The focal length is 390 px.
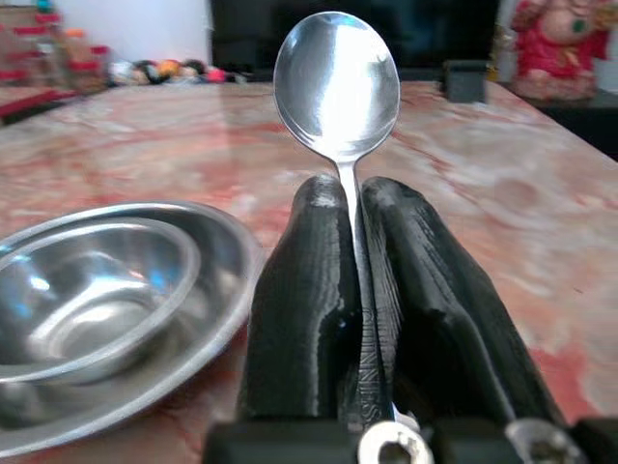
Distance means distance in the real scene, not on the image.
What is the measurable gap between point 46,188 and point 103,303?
0.288m

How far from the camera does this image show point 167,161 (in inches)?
19.14

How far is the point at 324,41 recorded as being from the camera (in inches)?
4.79

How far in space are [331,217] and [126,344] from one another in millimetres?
121

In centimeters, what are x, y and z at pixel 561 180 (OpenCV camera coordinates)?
(26.0, -5.0, 39.9)

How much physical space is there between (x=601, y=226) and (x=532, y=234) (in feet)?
0.213

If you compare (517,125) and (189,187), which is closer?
(189,187)

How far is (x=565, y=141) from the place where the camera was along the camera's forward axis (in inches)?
20.00

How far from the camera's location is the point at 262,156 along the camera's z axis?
0.497 metres

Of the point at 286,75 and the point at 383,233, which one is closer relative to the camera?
the point at 383,233

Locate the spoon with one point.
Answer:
(337,74)

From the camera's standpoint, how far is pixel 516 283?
0.831ft

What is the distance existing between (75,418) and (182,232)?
0.378 ft

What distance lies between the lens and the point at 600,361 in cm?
19.6

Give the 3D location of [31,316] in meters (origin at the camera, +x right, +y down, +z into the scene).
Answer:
(-0.143, 0.045, 0.197)

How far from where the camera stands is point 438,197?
37.1 centimetres

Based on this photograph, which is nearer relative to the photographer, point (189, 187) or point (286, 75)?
point (286, 75)

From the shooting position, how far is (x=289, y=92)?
12.4 cm
